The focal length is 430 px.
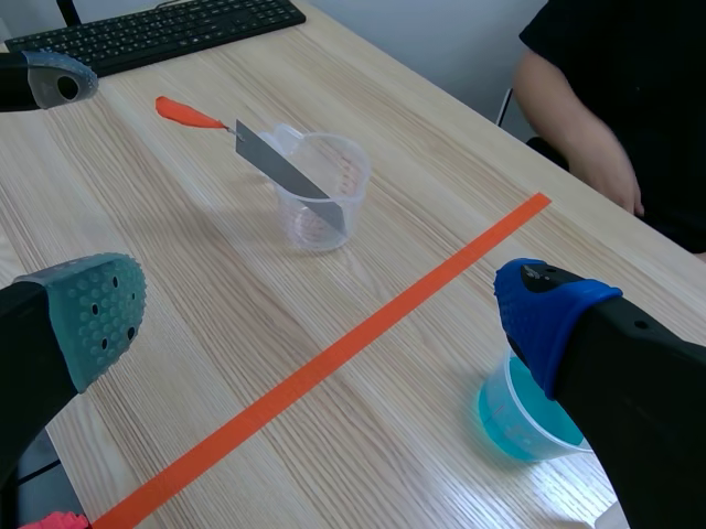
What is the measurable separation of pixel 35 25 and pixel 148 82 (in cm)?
46.3

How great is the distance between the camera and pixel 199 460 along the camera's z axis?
12.47 inches

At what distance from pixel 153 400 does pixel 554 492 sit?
1.045 ft

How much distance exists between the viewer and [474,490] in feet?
1.056

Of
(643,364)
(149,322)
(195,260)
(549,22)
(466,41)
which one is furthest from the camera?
(466,41)

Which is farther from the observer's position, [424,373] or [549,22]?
[549,22]

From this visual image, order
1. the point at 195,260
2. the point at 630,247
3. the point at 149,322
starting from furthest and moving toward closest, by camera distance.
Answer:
the point at 630,247, the point at 195,260, the point at 149,322

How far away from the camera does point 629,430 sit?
0.073m

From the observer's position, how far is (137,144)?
0.506 m

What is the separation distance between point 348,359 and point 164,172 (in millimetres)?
301

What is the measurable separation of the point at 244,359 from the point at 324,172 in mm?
203

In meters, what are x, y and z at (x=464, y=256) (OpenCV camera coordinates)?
(0.110, -0.006, 0.454)

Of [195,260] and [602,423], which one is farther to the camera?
[195,260]

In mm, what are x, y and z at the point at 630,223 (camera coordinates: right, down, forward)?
(321, -46, 507)

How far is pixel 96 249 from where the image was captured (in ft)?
1.362

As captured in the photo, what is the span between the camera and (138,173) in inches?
18.88

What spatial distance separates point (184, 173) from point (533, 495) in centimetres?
46.0

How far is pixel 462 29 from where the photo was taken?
0.853 m

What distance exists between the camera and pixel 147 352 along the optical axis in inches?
14.21

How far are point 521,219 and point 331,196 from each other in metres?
0.217

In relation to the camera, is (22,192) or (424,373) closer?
(424,373)

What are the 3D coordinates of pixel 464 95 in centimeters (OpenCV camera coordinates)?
(23.7, -37.7, 96.9)

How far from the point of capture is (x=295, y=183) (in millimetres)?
389
